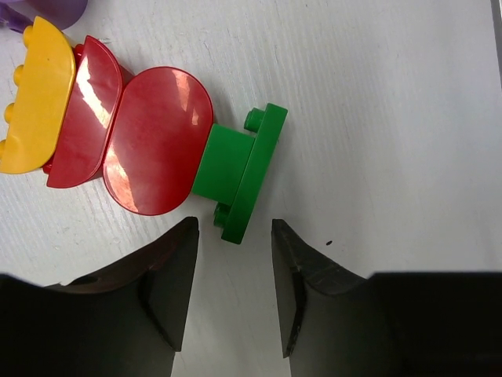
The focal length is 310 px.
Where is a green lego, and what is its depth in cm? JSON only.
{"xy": [236, 157], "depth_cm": 13.4}
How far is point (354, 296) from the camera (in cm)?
4.2
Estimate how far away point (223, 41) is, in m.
0.15
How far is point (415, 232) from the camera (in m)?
0.18
